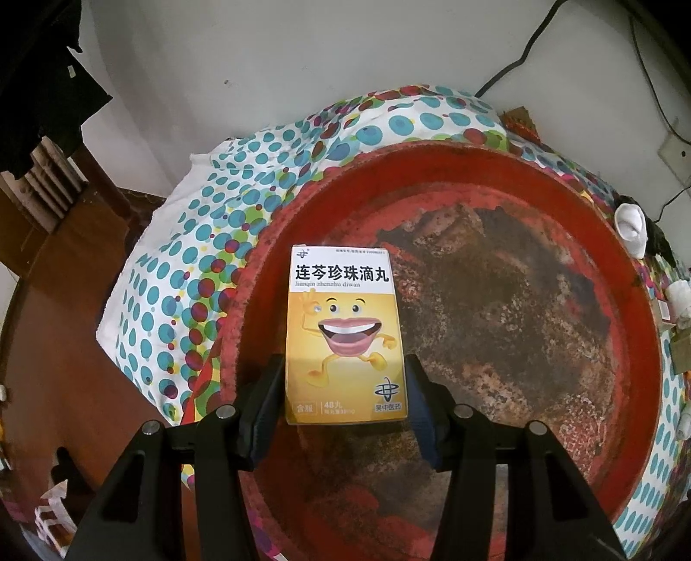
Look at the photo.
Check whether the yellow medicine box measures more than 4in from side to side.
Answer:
No.
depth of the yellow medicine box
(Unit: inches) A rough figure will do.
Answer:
5in.
